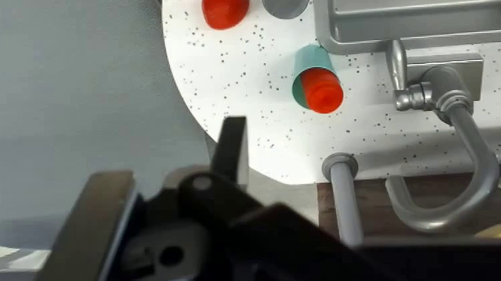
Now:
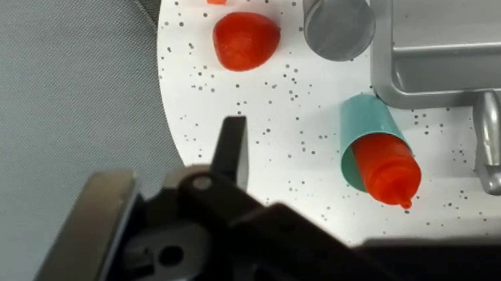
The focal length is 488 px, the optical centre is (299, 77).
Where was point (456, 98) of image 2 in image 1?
[377, 46]
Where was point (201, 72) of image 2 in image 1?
[194, 32]
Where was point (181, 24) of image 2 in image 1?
out of view
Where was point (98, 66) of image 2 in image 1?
[115, 33]
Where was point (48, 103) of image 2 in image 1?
[77, 63]
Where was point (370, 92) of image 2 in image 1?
[315, 43]
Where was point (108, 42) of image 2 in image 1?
[122, 15]
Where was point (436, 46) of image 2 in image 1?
[367, 10]
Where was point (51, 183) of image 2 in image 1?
[81, 127]
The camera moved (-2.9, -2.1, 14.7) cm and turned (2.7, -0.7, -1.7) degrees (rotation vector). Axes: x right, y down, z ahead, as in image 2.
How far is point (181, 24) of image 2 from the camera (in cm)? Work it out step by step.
Match in image 1: out of view, so can't triangulate
Depth by eye ≈ 35.9 cm
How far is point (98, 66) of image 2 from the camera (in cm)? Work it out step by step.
Match in image 1: (115, 33)
Lens distortion: small
With the camera's turn undone = (115, 33) rotated by (-2.7, 0.7, 1.7) degrees = (123, 51)
Shift in x = 123 - 98 = 25 px
Pixels from centre = 123 - 299 = -176 px
Depth = (focal length * move right - pixels from centre * move ahead) / shift = (488 * (-2.9) - (-176) * 14.7) / 25 = (-1415.2 - (-2587.2)) / 25 = 1172 / 25 = 46.9 cm
